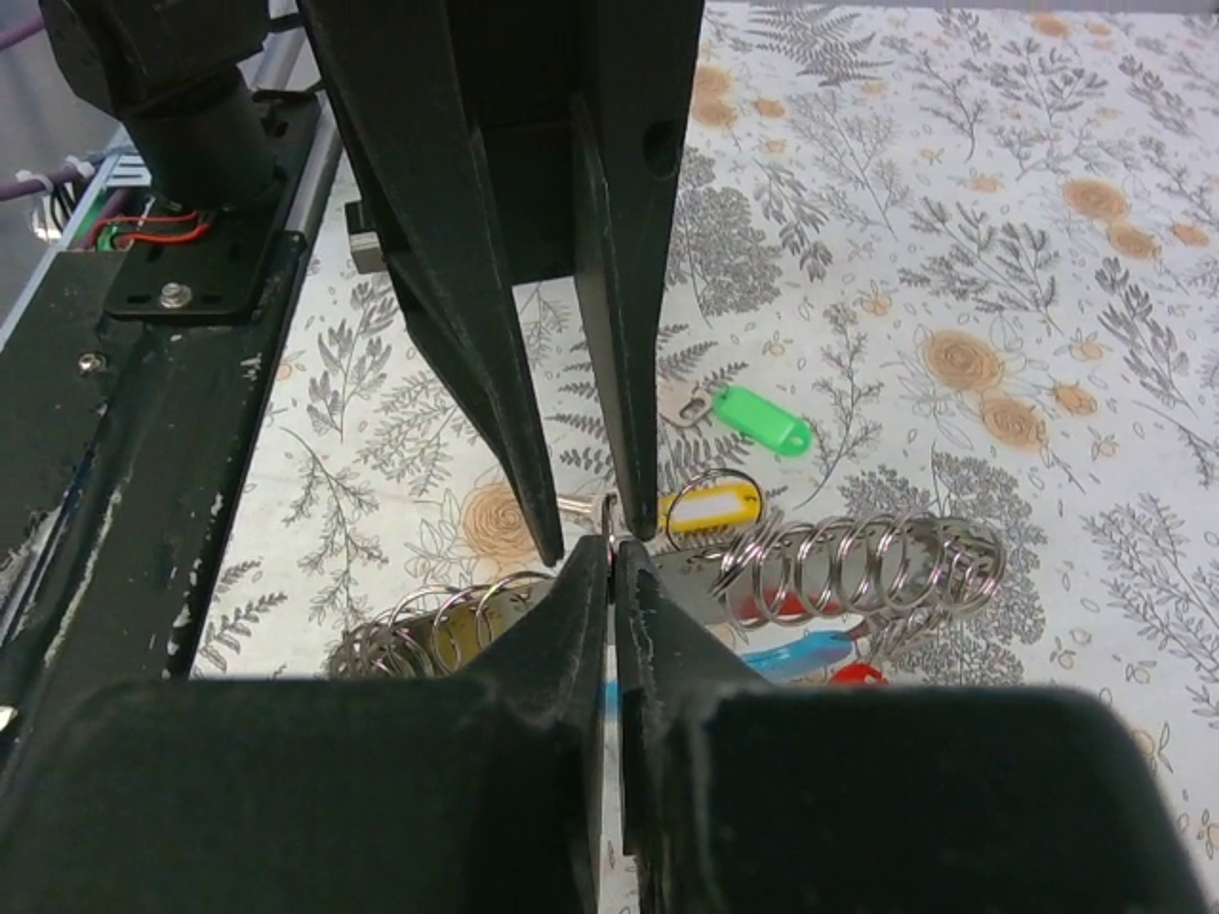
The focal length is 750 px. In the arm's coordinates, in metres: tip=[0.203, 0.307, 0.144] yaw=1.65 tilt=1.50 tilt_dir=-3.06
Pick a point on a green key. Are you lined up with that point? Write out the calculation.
Green key: at (768, 423)
Where the gripper would land, going straight down: (601, 748)
Gap right in the image: about 0.073 m
Gap up in the image: about 0.142 m
Image right, in the arm's axes = (cos(yaw), sin(yaw)) = (cos(1.65), sin(1.65)) = (-0.079, 0.997)
Image up, in the arm's axes = (-sin(yaw), cos(yaw)) = (-0.997, -0.079)
Move = gap right * image right + gap up * image up = 0.073 * (-0.079, 0.997) + 0.142 * (-0.997, -0.079) = (-0.147, 0.062) m
Goal = tip + move = (0.203, 0.307) + (-0.147, 0.062) = (0.056, 0.369) m
Distance to move = sqrt((-0.147)^2 + 0.062^2) = 0.160 m
Lined up (within 0.02 m)? 0.160 >= 0.02, so no
